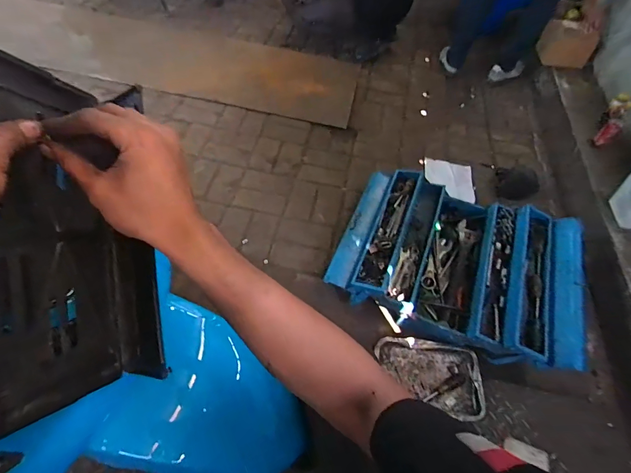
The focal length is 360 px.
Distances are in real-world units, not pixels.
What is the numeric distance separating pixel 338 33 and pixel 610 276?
1.737 metres

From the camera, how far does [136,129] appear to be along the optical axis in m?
0.287

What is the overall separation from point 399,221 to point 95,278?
95.2 cm

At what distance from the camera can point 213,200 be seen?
134.5cm

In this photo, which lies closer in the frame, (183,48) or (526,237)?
(526,237)

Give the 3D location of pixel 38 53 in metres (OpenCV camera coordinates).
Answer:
(-1.345, -0.889, 1.713)

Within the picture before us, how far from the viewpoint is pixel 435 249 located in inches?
46.19

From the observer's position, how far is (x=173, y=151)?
0.312 metres

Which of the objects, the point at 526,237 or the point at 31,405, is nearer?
the point at 31,405

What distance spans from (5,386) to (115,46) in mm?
2044

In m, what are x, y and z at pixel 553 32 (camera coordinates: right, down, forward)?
(1.161, -0.996, 1.746)

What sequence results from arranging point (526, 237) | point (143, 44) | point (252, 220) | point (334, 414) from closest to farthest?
1. point (334, 414)
2. point (526, 237)
3. point (252, 220)
4. point (143, 44)

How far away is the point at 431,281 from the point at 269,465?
723 mm

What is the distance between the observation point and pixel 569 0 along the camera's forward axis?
1664 millimetres

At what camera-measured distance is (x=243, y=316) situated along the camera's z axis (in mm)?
345

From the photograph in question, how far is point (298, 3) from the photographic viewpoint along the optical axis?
2020 millimetres

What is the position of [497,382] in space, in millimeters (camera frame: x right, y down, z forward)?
(498, 398, 977)

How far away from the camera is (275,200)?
139.6 centimetres

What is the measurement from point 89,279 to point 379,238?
0.872 meters

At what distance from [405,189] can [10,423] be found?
3.745 feet

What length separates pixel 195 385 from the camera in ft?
1.781

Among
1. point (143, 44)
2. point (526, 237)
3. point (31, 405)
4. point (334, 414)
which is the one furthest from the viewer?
point (143, 44)

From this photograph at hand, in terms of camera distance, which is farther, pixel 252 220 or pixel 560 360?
pixel 252 220
